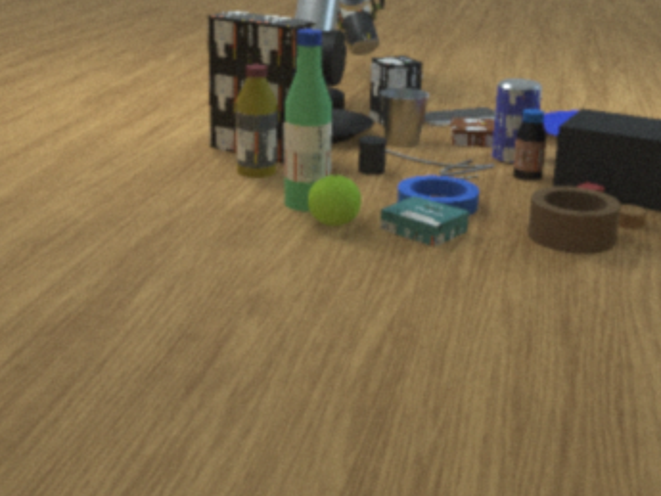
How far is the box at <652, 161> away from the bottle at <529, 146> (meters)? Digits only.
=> 0.18
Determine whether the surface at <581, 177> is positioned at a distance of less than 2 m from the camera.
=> yes
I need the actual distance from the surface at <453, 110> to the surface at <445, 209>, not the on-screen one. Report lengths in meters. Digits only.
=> 0.60
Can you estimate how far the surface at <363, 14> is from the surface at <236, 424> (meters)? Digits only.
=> 1.35
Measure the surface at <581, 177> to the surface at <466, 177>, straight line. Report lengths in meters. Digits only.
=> 0.16
